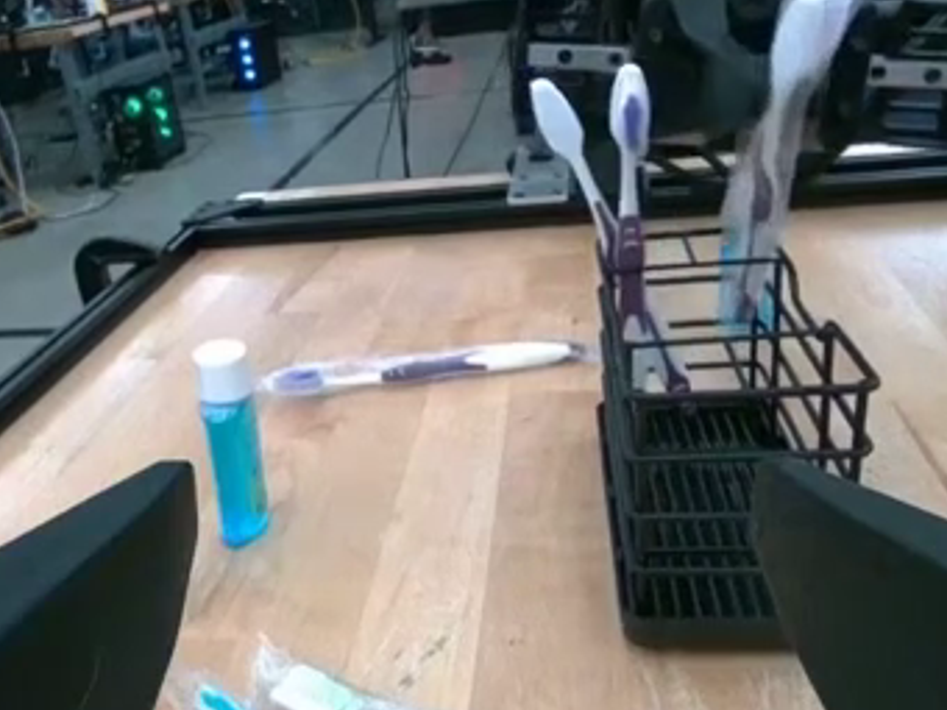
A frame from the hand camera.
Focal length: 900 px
Using pixel coordinates with the origin at the top-left corner, does the white toothbrush at (555, 118) have a smaller x value than the white cap at (221, 355)? No.
If the wrist camera were remounted upside down, on which side of the gripper would the white toothbrush at (555, 118) show up in its photos, right or left? Left.
Starting at the middle of the photo, does the path to the white cap at (221, 355) head towards or away from the left border? Towards.
